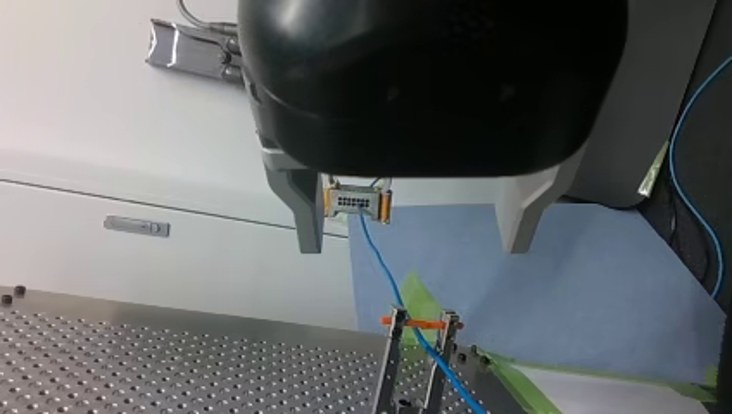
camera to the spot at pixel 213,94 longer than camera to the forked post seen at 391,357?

Yes

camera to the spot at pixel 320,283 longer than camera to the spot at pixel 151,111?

No

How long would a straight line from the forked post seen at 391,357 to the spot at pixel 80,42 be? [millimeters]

1237

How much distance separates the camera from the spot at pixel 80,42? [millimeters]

1168

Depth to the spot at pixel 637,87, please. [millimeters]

1106

